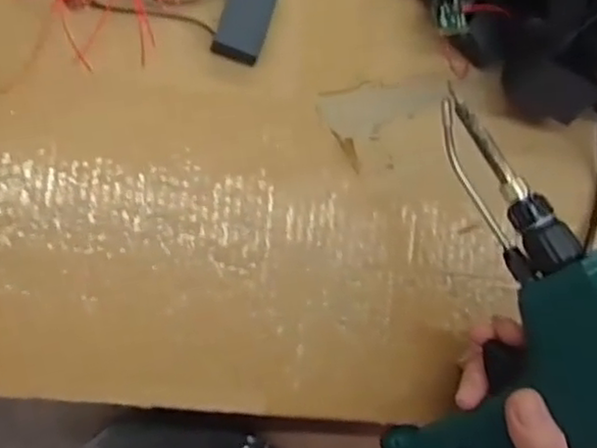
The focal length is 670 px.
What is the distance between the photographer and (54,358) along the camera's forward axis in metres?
0.36

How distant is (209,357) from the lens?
38.1 cm

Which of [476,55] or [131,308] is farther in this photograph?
[476,55]

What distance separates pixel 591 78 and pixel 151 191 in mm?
262

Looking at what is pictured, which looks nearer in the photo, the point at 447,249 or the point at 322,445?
the point at 447,249

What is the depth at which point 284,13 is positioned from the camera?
1.335 ft

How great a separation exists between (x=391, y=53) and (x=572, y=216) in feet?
0.49

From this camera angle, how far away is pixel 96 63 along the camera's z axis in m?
0.38

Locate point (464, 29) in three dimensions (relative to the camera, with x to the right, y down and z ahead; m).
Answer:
(0.093, -0.110, 0.397)

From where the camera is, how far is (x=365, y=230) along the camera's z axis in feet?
1.32

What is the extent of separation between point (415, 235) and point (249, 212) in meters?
0.10

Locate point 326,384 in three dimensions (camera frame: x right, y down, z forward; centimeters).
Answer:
(1.6, 9.4, 39.3)

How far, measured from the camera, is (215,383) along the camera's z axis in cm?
38.0

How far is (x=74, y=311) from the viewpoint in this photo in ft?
1.20

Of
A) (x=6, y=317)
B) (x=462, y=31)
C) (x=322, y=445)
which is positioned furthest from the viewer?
(x=322, y=445)

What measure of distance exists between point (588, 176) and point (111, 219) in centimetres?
29.3

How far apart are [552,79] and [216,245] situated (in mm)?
214

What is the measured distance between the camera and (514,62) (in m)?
0.41

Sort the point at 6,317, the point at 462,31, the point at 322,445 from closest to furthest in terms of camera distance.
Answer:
the point at 6,317 → the point at 462,31 → the point at 322,445

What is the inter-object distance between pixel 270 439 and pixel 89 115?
1.005 feet

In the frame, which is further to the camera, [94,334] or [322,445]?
[322,445]

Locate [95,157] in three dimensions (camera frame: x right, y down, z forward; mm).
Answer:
(-115, -38, 375)

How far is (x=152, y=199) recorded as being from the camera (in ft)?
1.25
